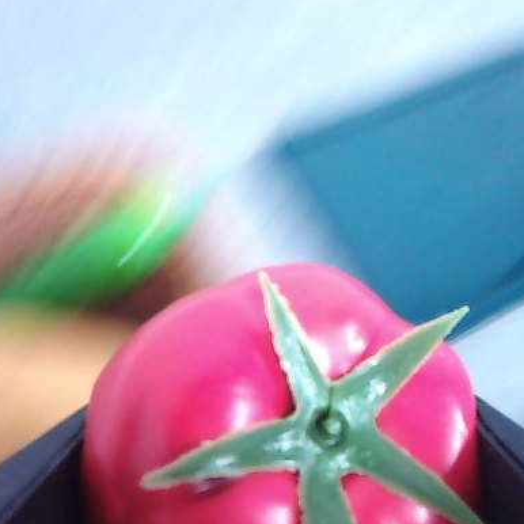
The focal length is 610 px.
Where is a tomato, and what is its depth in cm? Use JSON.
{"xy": [212, 410], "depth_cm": 8.5}
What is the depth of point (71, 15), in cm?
41.5
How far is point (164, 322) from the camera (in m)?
0.100
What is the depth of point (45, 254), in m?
0.260
